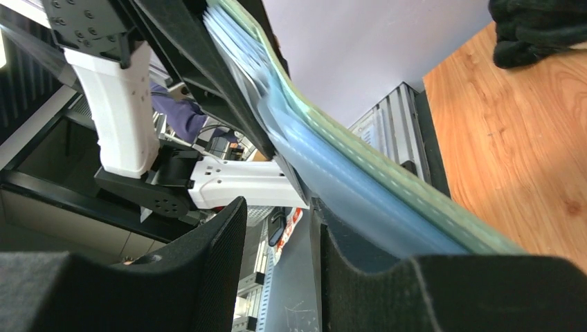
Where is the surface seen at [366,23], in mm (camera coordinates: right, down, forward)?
(139, -257, 541)

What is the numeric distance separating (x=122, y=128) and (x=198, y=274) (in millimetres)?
311

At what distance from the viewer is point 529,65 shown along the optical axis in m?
0.388

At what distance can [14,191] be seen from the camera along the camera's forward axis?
10.989 ft

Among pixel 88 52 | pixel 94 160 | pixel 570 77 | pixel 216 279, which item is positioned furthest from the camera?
pixel 94 160

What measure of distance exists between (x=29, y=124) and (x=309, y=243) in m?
4.222

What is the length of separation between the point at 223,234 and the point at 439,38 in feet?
1.944

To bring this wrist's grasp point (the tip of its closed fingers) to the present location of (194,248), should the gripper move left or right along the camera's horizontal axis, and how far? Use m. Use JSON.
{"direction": "left", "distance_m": 0.021}

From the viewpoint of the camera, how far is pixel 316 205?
0.419 ft

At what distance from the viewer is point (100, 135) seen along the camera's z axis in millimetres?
338

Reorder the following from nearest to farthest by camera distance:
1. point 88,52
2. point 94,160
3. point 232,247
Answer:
point 232,247 < point 88,52 < point 94,160

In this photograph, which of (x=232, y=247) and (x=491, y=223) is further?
(x=491, y=223)

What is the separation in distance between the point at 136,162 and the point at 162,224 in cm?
416.5

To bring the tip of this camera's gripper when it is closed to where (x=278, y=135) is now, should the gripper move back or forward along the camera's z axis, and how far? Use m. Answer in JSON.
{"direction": "back", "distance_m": 0.035}

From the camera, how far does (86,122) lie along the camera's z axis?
4031mm

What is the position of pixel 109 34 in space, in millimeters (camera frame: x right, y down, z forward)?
(-146, -104, 237)

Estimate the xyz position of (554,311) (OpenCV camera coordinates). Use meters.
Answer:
(0.027, 0.015, 0.030)

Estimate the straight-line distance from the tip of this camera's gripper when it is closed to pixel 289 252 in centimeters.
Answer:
60.1

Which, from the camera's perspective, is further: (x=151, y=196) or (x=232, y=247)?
(x=151, y=196)

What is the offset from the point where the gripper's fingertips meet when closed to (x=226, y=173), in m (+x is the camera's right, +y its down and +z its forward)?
(-0.081, -0.006, 0.257)

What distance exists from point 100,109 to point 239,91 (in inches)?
9.72

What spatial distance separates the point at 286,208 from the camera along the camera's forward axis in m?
0.846

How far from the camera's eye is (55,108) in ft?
12.075

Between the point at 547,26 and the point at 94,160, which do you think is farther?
the point at 94,160

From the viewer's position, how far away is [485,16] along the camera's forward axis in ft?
1.649

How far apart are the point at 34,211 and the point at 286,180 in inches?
174.39

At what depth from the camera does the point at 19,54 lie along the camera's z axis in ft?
9.829
